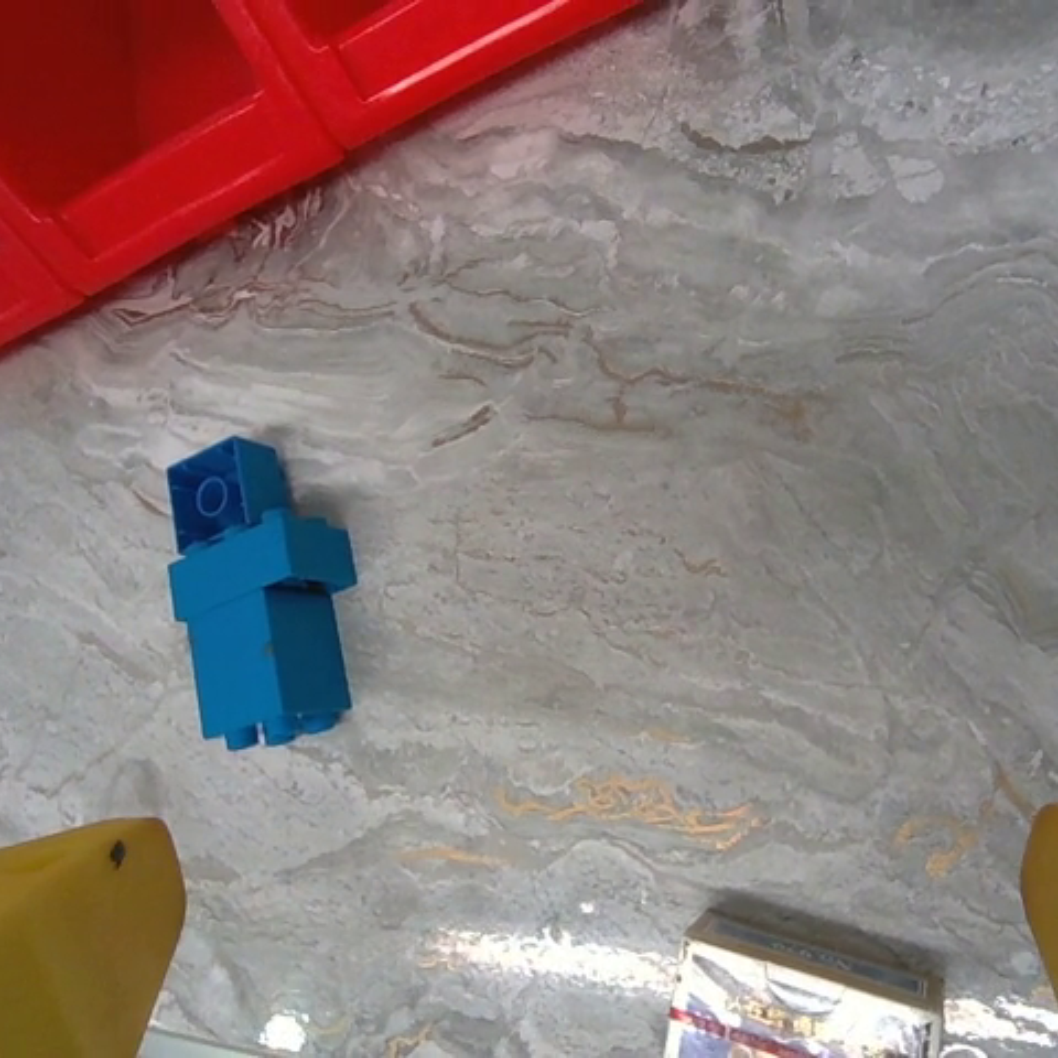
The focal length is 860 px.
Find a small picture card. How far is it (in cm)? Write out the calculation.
Pixel: (801, 997)
Edge pixels: (677, 985), (940, 985)
Size in the image = 940 − 677 = 263 px
True size ≈ 6.0 cm
Depth = focal length × true size ÷ size in the image = 860 × 6.0 ÷ 263 = 19.6 cm
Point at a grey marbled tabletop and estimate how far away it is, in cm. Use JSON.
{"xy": [812, 441], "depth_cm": 23.1}
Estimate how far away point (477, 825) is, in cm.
25.2
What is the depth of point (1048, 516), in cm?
20.6
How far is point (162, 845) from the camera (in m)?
0.092
